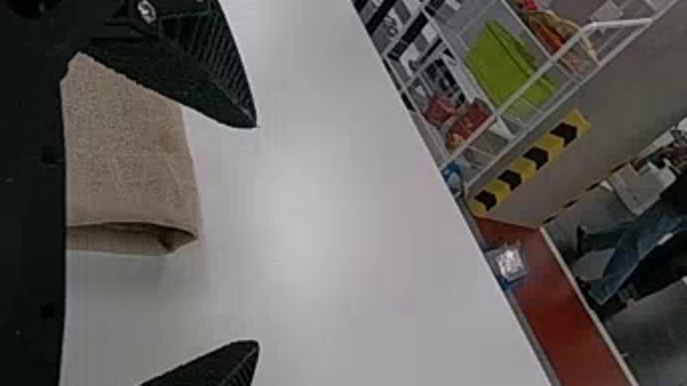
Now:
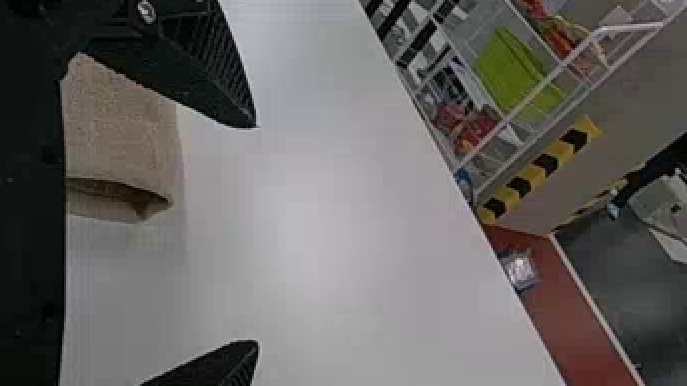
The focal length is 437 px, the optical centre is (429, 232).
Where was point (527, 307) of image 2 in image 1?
[517, 298]
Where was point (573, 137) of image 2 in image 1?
[563, 130]
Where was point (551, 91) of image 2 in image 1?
[541, 85]
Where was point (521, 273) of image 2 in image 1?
[511, 265]
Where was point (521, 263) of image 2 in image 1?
[512, 255]
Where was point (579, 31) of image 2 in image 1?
[570, 26]
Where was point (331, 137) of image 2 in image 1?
[323, 137]
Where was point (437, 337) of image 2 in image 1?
[424, 329]
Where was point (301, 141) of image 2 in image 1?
[294, 142]
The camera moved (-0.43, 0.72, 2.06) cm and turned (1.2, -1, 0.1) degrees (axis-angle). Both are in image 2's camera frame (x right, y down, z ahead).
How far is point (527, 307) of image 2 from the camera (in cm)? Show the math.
In image 1: (517, 298)
Lens distortion: small
Without the rotation = (517, 298) rotated by (-1.2, 1, -0.1) degrees = (525, 307)
Shift in x = 525 - 527 = -2 px, too small to triangulate
Estimated depth ≈ 235.2 cm
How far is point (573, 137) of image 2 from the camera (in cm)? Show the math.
In image 1: (563, 130)
Lens distortion: small
Without the rotation = (563, 130) rotated by (-1.2, 1, -0.1) degrees = (571, 139)
Shift in x = 571 - 573 = -2 px, too small to triangulate
Estimated depth ≈ 220.5 cm
